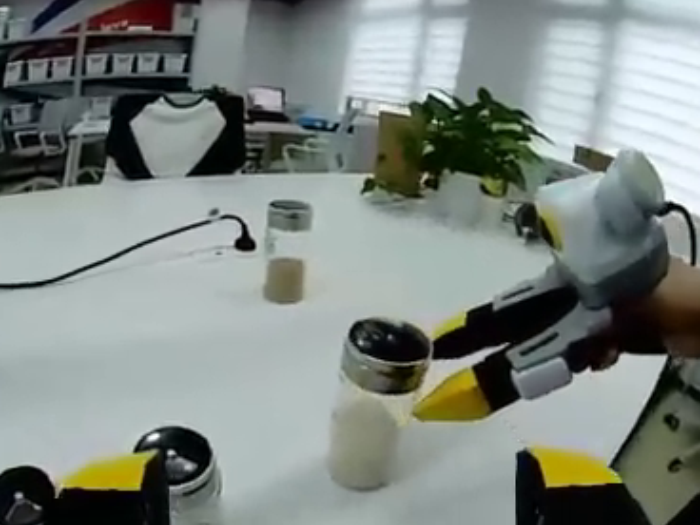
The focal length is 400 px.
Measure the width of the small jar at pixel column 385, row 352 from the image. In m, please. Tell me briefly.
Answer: The small jar at pixel column 385, row 352 measures 0.046 m across.
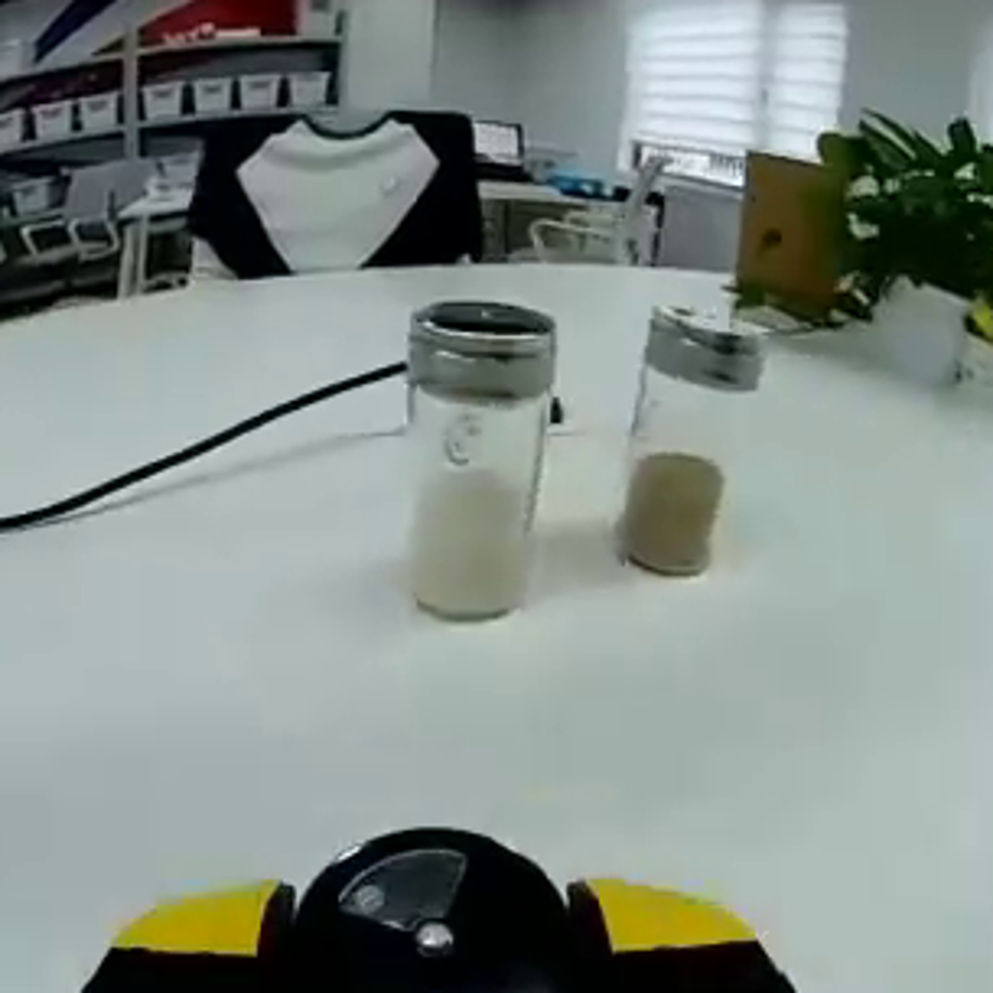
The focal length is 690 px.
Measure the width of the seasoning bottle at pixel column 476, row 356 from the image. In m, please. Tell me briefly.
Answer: The seasoning bottle at pixel column 476, row 356 measures 0.046 m across.
